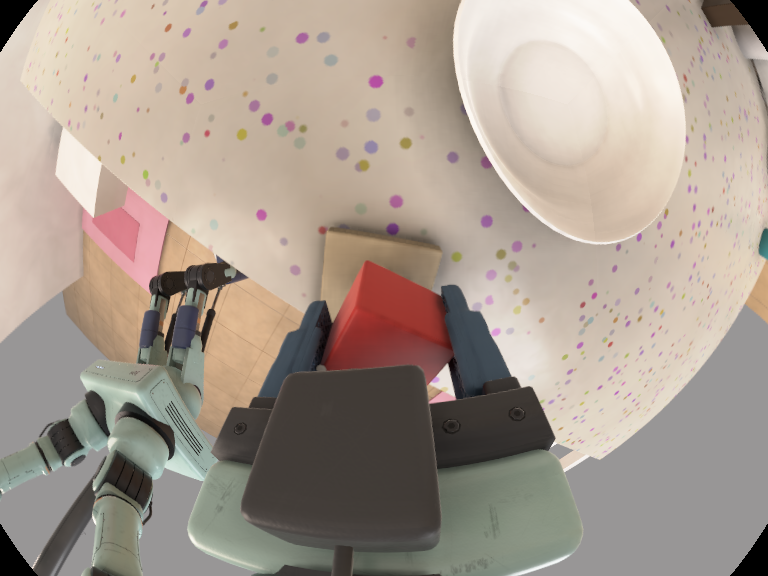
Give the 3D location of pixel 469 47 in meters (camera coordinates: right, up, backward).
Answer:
(0.045, 0.127, -0.098)

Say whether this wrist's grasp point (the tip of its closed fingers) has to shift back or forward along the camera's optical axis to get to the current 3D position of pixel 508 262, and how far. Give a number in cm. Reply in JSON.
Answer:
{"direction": "forward", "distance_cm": 2.5}

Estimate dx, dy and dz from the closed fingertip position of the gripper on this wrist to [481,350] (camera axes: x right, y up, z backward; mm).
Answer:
(36, -9, 61)

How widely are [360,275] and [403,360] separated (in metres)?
0.04

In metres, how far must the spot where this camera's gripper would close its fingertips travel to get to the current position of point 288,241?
0.09

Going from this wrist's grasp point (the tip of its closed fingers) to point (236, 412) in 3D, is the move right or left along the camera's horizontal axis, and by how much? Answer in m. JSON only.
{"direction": "left", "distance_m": 0.049}

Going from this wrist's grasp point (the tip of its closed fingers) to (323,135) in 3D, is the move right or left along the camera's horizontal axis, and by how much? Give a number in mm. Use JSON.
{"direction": "left", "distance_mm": 38}

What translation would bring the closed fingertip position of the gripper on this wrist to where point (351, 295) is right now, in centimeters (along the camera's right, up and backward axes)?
(-1.6, 1.1, 2.9)

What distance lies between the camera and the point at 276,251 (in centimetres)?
18.3

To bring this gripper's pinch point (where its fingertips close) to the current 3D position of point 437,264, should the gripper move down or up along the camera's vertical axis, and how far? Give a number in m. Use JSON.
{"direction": "up", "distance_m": 0.030}

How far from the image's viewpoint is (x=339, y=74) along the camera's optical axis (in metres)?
0.13

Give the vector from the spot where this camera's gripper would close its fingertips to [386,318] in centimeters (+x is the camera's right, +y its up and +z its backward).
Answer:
(0.0, 0.3, 5.5)

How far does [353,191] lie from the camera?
0.535 ft

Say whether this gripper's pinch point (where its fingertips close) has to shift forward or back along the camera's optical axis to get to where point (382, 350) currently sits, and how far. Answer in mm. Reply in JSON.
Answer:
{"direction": "back", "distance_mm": 48}

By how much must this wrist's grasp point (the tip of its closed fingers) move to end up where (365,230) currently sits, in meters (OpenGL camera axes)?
(-0.013, 0.052, -0.018)

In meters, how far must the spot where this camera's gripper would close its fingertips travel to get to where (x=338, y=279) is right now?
0.04

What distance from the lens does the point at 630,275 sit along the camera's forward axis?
183 millimetres

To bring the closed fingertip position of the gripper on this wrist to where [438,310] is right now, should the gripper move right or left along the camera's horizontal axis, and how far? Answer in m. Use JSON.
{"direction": "right", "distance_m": 0.026}

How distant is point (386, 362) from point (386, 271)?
49 millimetres

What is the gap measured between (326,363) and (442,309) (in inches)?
2.47
